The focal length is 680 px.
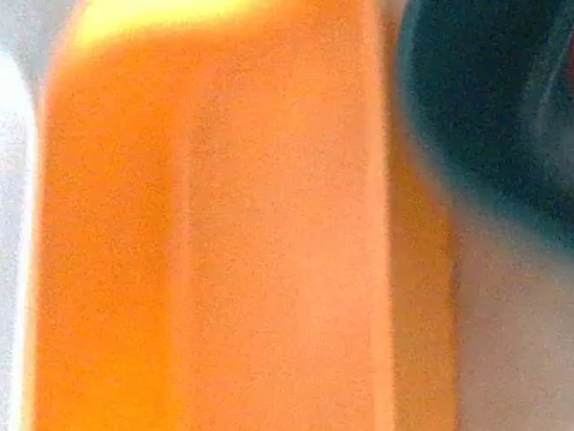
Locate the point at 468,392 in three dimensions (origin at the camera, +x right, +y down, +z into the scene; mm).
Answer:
(62, 61, 224)

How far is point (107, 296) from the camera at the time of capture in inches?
11.42

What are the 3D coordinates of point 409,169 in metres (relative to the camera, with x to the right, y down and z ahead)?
(0.036, -0.013, 0.194)

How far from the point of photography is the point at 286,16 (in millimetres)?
283

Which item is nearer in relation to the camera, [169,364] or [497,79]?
[497,79]

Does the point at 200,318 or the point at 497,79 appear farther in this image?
the point at 200,318

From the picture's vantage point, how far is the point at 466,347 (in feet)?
0.743

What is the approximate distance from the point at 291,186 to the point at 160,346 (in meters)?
0.092

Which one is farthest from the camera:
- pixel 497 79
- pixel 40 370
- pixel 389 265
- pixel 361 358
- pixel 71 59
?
pixel 71 59

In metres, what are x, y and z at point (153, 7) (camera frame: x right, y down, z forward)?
(-0.051, -0.080, 0.273)

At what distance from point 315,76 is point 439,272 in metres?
0.107

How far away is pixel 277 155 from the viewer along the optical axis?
29.1cm

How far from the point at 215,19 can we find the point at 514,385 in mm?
183

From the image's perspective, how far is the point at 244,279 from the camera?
29.3cm

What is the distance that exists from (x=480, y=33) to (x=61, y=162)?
0.590ft

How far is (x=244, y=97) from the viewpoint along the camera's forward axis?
1.008 feet

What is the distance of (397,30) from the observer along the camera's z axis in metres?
0.194

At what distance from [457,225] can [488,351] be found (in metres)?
0.045

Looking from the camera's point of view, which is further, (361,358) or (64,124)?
(64,124)

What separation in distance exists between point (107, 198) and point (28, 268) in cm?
4.4

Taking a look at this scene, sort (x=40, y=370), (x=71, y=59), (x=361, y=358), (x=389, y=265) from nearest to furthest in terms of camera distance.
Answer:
1. (x=389, y=265)
2. (x=361, y=358)
3. (x=40, y=370)
4. (x=71, y=59)

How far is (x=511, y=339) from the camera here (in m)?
0.217

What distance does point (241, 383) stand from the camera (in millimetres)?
288
